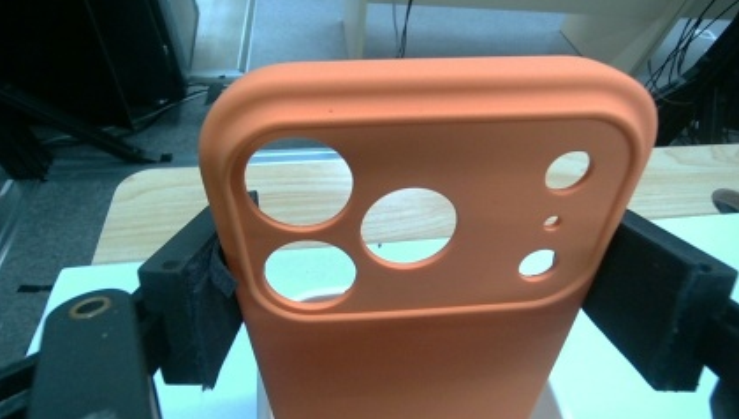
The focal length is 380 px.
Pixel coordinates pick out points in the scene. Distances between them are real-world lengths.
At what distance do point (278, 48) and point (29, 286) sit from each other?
4.245 ft

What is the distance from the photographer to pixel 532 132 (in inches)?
2.26

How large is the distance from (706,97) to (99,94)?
1867mm

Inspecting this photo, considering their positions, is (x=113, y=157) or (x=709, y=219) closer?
(x=709, y=219)

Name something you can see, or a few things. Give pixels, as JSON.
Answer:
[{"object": "orange phone case", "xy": [428, 263]}]

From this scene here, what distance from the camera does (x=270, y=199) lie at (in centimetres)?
31.0

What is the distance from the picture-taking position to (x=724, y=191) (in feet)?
1.212

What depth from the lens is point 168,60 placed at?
4.017 ft

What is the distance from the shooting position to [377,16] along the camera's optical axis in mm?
1934

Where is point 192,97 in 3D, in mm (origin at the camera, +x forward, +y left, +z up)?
(1423, 665, 421)

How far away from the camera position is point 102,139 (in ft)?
3.593

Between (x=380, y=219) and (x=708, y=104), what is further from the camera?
(x=708, y=104)

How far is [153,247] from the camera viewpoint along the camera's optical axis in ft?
0.891

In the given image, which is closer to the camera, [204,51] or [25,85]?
[25,85]

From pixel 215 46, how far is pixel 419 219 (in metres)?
1.729

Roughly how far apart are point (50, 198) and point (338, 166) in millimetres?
1153

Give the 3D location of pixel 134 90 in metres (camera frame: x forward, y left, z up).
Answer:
(1.261, 0.786, 0.398)

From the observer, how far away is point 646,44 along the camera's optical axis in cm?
152.4
